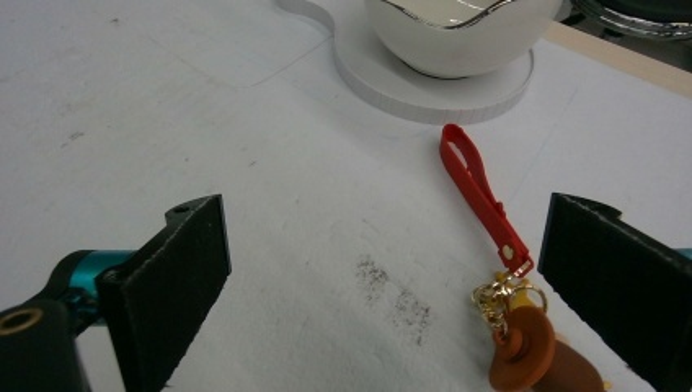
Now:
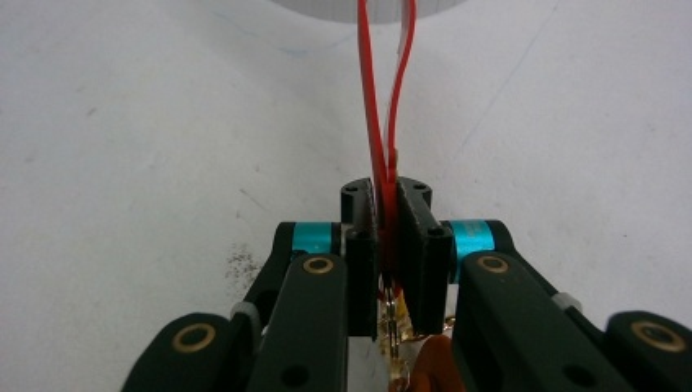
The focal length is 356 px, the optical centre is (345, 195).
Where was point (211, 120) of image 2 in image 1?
[337, 174]
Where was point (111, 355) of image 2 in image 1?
[275, 326]
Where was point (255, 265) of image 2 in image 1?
[377, 269]
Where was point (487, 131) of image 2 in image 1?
[524, 194]
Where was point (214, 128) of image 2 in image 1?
[340, 180]
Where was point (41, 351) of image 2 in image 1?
[222, 321]
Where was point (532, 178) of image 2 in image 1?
hidden
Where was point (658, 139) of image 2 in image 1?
[635, 206]
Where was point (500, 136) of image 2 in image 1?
[533, 197]
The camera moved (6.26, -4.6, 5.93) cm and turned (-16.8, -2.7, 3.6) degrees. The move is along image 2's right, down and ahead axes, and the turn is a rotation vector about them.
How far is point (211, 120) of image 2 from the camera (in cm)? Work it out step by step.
In image 1: (337, 174)
Lens distortion: small
With the camera's turn undone = (337, 174) rotated by (16.8, 2.7, -3.6) degrees = (349, 64)
Disparity in x = 349 - 211 = 138 px
Pixels from centre = 349 - 345 = 4 px
Depth = (focal length · move right - pixels from centre · move ahead) / disparity = (356 · 6.26 - 4 · 5.93) / 138 = (2228.56 - 23.72) / 138 = 2204.84 / 138 = 16.0 cm
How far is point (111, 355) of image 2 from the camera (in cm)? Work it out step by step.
In image 1: (275, 326)
Lens distortion: small
With the camera's turn undone = (275, 326) rotated by (16.8, 2.7, -3.6) degrees = (301, 219)
Disparity in x = 301 - 111 = 190 px
Pixels from centre = 301 - 345 = -44 px
Depth = (focal length · move right - pixels from centre · move ahead) / disparity = (356 · 6.26 - (-44) · 5.93) / 190 = (2228.56 - (-260.92)) / 190 = 2489.48 / 190 = 13.1 cm
